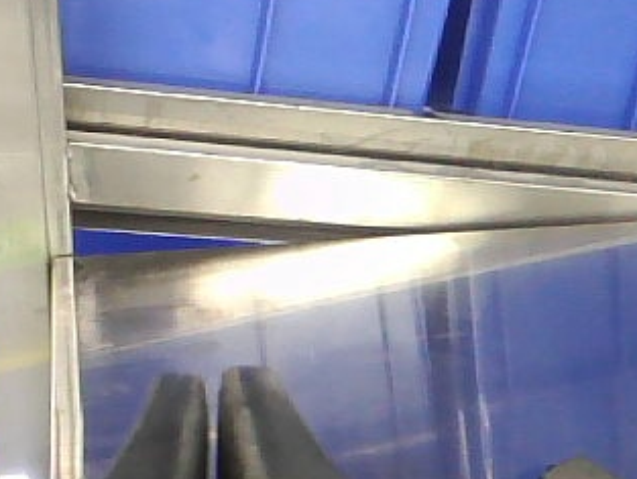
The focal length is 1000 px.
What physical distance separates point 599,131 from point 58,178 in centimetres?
39.3

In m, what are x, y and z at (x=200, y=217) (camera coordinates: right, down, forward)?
(-0.080, -0.015, 0.675)

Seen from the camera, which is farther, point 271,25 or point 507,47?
point 507,47

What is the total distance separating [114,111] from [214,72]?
8.0cm

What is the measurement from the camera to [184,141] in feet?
2.195

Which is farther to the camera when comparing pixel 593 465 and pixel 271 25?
pixel 271 25

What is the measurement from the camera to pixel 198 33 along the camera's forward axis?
27.16 inches

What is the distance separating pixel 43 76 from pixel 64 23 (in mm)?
74

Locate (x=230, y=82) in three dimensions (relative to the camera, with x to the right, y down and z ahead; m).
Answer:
(-0.062, -0.111, 0.709)

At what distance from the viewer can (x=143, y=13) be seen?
67.5 centimetres

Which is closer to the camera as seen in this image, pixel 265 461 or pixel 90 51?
pixel 265 461

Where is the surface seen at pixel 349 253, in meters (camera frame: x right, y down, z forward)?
(0.019, 0.009, 0.663)

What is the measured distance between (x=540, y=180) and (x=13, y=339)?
14.99 inches

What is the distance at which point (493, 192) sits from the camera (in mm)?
713

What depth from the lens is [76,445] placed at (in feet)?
1.465

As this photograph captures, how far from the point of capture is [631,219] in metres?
0.745

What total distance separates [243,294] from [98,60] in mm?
206

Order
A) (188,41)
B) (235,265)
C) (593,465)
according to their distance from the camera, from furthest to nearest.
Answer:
(188,41) > (235,265) > (593,465)

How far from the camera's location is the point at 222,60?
701 millimetres

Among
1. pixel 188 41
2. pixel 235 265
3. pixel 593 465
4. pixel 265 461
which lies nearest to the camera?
pixel 265 461

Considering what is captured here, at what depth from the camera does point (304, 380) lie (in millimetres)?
506

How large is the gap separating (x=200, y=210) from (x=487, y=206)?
0.200 metres

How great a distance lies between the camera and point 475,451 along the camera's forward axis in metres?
0.456
